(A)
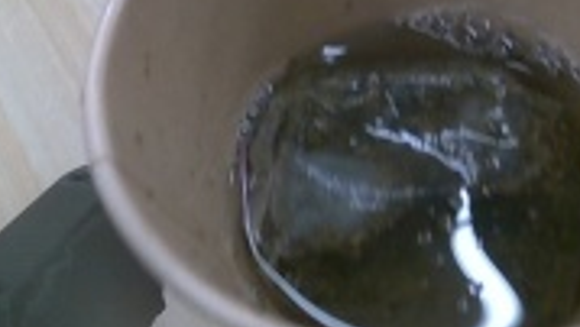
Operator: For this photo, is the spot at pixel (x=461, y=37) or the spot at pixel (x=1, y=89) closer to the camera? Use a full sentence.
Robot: Looking at the spot at pixel (x=461, y=37) and the spot at pixel (x=1, y=89), what sits nearer the lens is the spot at pixel (x=461, y=37).
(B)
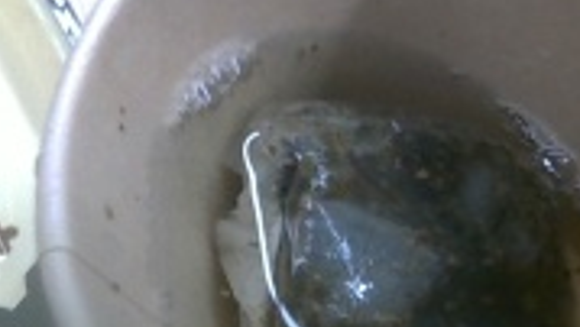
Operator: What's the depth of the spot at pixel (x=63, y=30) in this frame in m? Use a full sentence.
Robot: The distance from the camera to the spot at pixel (x=63, y=30) is 0.153 metres.
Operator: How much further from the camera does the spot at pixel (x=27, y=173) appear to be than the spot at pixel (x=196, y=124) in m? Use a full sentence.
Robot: How much farther the spot at pixel (x=27, y=173) is than the spot at pixel (x=196, y=124) from the camera: 0.063 metres.
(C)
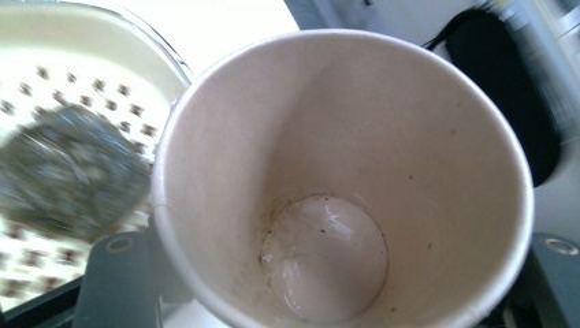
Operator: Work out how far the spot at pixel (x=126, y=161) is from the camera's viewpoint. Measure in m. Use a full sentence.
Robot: The spot at pixel (x=126, y=161) sits 0.146 metres from the camera.
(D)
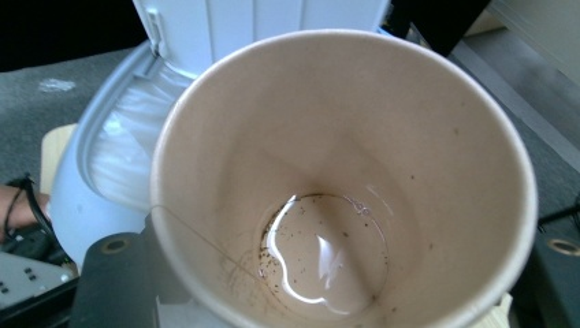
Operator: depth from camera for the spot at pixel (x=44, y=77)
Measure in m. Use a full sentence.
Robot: The spot at pixel (x=44, y=77) has a depth from the camera of 1.407 metres.
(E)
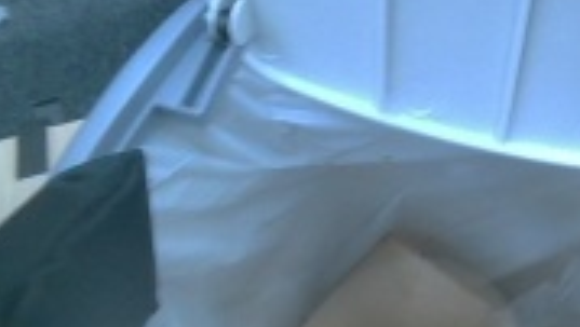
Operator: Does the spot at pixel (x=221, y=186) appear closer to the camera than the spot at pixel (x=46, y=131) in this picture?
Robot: Yes
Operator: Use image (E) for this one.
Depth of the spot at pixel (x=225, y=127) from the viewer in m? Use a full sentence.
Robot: In camera coordinates, the spot at pixel (x=225, y=127) has a depth of 0.190 metres.
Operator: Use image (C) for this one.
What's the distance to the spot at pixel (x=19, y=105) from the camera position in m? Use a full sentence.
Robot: The depth of the spot at pixel (x=19, y=105) is 0.131 metres.
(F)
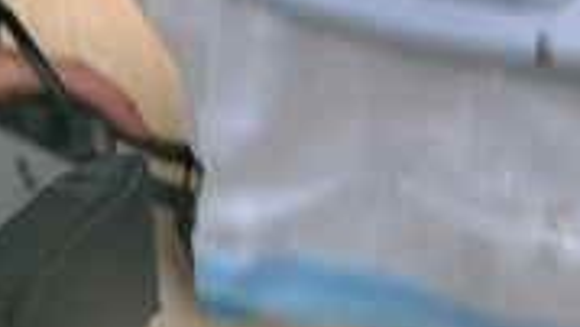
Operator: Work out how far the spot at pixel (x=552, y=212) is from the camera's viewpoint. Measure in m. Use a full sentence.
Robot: The range from the camera to the spot at pixel (x=552, y=212) is 0.145 metres.
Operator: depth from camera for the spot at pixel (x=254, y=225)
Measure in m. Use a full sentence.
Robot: Along the camera's viewing axis, the spot at pixel (x=254, y=225) is 0.189 metres out.
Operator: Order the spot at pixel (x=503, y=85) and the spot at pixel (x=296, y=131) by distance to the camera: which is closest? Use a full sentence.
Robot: For the spot at pixel (x=503, y=85) versus the spot at pixel (x=296, y=131), closer to the camera is the spot at pixel (x=503, y=85).
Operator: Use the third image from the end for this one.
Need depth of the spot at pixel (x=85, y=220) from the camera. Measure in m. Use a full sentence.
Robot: The image puts the spot at pixel (x=85, y=220) at a depth of 0.154 metres.
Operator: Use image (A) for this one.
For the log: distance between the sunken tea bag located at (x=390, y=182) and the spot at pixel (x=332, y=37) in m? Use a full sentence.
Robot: The 3D distance between the sunken tea bag located at (x=390, y=182) and the spot at pixel (x=332, y=37) comes to 0.023 metres.
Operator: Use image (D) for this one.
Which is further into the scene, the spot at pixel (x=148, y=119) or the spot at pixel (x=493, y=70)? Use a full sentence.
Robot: Between the spot at pixel (x=148, y=119) and the spot at pixel (x=493, y=70), the one lying at greater depth is the spot at pixel (x=493, y=70).
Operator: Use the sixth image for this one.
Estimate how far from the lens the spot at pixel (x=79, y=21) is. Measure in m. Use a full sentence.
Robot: The camera sees the spot at pixel (x=79, y=21) at a depth of 0.498 metres.
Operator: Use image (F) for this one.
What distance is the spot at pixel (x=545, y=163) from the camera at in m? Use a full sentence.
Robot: The estimated depth of the spot at pixel (x=545, y=163) from the camera is 0.142 metres.
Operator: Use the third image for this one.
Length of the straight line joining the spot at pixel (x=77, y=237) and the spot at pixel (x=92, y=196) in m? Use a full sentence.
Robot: Going straight from the spot at pixel (x=77, y=237) to the spot at pixel (x=92, y=196) covers 0.019 metres.
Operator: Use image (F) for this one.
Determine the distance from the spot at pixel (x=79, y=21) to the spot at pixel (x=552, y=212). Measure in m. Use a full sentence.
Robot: Measured point to point, the spot at pixel (x=79, y=21) and the spot at pixel (x=552, y=212) are 0.420 metres apart.
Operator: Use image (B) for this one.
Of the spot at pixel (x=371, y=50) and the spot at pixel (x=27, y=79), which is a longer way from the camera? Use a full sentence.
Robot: When the spot at pixel (x=371, y=50) and the spot at pixel (x=27, y=79) are compared by camera distance, the farther is the spot at pixel (x=27, y=79).
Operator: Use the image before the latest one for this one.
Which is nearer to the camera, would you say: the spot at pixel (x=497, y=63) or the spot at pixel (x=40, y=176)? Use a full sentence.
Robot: Between the spot at pixel (x=497, y=63) and the spot at pixel (x=40, y=176), the one closer to the camera is the spot at pixel (x=497, y=63).
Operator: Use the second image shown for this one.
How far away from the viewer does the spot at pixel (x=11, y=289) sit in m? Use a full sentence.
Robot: Measured from the camera, the spot at pixel (x=11, y=289) is 0.147 metres away.
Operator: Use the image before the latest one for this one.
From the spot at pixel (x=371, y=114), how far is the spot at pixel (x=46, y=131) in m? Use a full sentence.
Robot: The straight-line distance between the spot at pixel (x=371, y=114) and the spot at pixel (x=46, y=131) is 0.360 metres.
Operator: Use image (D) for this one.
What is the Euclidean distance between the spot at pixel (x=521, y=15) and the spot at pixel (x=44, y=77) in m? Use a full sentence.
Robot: As the crow flies, the spot at pixel (x=521, y=15) to the spot at pixel (x=44, y=77) is 2.466 metres.
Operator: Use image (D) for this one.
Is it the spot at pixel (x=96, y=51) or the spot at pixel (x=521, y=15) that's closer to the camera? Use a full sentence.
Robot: The spot at pixel (x=96, y=51) and the spot at pixel (x=521, y=15) differ in depth, and the closer of them is the spot at pixel (x=96, y=51).
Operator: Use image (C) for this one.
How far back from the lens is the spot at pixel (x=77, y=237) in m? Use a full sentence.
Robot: Along the camera's viewing axis, the spot at pixel (x=77, y=237) is 0.129 metres out.
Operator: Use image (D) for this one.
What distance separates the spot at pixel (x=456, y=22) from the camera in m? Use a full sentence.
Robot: Measured from the camera, the spot at pixel (x=456, y=22) is 1.224 metres away.
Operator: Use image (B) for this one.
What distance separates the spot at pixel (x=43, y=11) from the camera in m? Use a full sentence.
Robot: The image puts the spot at pixel (x=43, y=11) at a depth of 0.153 metres.
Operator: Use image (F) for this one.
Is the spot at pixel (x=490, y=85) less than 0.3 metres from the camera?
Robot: Yes
